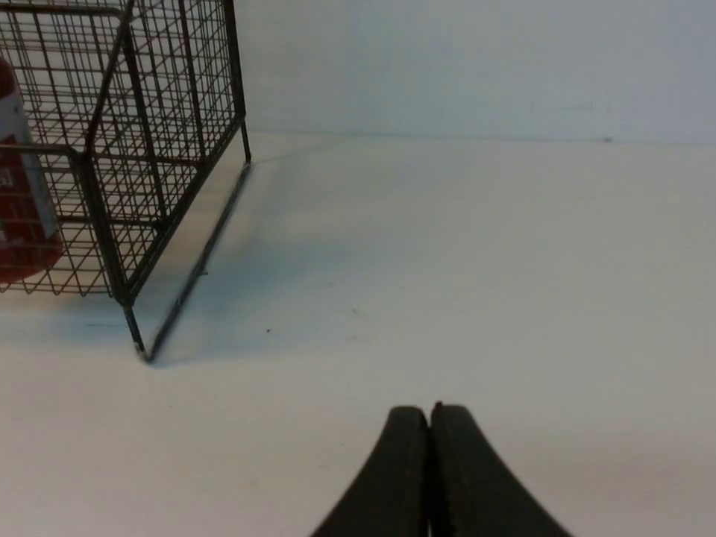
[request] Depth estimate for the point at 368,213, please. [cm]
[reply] roughly 48.6 centimeters
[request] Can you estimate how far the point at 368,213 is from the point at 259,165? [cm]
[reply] roughly 11.4 centimeters
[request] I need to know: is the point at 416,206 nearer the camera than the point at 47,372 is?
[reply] no
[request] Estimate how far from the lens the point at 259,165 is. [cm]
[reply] roughly 54.7 centimeters
